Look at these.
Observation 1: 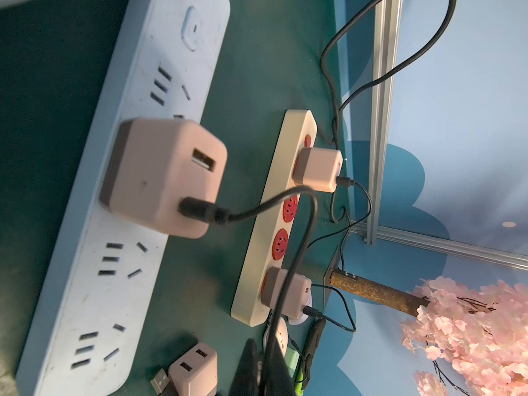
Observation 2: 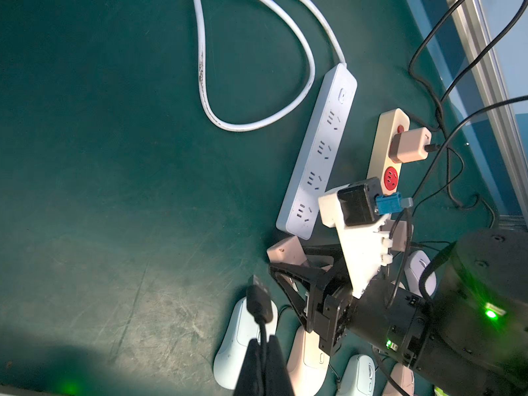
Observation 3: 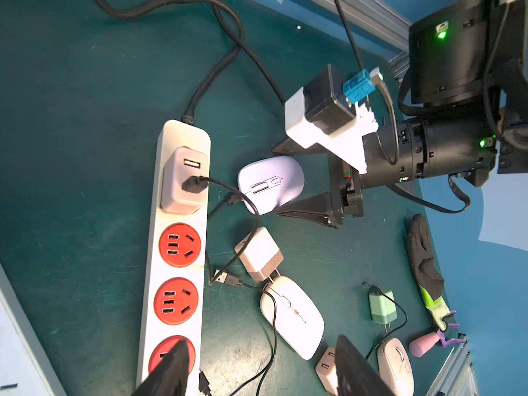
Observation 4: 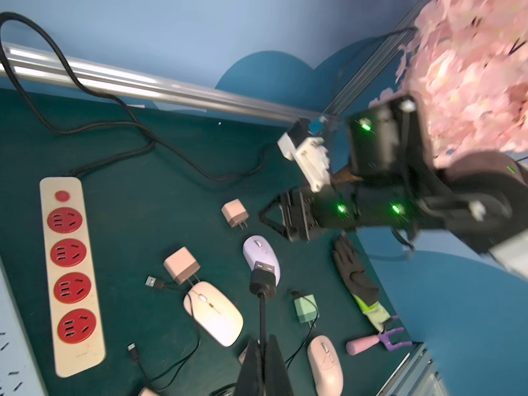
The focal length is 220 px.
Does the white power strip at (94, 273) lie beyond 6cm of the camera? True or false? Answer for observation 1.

true

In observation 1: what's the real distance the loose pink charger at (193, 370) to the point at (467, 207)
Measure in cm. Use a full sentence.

The direct distance between the loose pink charger at (193, 370) and the point at (467, 207) works out to 74cm.

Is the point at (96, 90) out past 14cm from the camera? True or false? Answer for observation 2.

true

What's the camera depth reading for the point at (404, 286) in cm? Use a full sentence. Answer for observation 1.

In camera coordinates, the point at (404, 286) has a depth of 72cm.

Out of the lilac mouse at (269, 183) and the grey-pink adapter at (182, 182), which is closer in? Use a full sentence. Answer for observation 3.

Looking at the lilac mouse at (269, 183) and the grey-pink adapter at (182, 182), what sits nearer the lens is the grey-pink adapter.

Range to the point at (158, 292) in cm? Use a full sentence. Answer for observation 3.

The point at (158, 292) appears at a camera distance of 18cm.

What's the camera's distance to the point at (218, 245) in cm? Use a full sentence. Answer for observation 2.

Measured from the camera, the point at (218, 245) is 25cm away.

